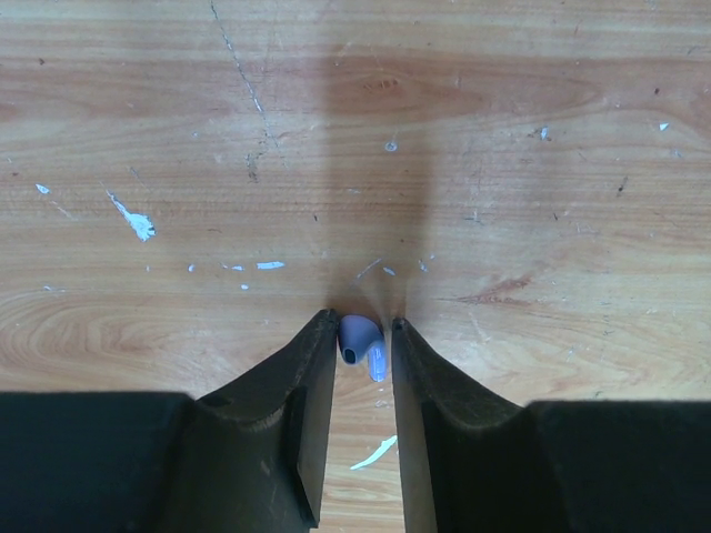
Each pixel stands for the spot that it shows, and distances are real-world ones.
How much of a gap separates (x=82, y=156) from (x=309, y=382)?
0.094 m

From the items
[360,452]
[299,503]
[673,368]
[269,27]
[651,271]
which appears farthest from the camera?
[360,452]

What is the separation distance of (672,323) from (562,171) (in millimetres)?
73

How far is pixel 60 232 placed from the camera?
137 millimetres

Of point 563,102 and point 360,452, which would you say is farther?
point 360,452

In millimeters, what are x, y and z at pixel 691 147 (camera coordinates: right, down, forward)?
(86, -32, 112)

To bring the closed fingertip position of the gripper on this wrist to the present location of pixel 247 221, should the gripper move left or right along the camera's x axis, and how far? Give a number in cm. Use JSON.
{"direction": "left", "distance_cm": 3.4}

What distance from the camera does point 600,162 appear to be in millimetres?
115

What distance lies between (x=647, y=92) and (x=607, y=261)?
50 millimetres

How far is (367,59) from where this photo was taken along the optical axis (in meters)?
0.104

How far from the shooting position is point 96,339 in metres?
0.163

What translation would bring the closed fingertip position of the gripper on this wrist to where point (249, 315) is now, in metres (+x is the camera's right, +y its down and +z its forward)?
(-0.039, -0.003, 0.003)

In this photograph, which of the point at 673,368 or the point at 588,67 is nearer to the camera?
the point at 588,67

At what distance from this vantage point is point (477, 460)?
4.5 cm

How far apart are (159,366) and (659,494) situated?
17.4 centimetres

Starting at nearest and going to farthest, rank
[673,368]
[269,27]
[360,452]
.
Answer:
[269,27] → [673,368] → [360,452]

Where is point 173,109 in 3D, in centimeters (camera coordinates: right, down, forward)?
(-4.9, -4.2, 11.3)

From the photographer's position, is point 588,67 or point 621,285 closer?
point 588,67

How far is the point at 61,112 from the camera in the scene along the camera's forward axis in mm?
115

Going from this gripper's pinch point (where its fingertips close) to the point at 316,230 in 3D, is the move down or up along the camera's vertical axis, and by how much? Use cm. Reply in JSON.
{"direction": "up", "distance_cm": 3.1}

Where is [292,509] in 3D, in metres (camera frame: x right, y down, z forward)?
(-0.012, 0.041, 0.073)

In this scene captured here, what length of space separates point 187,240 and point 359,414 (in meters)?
0.098

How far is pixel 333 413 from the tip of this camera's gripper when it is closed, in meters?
0.052

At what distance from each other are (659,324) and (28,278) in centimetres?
21.6

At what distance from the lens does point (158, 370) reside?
0.171 m

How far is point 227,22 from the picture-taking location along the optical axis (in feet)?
0.332

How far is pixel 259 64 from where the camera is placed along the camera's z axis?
10.6 centimetres
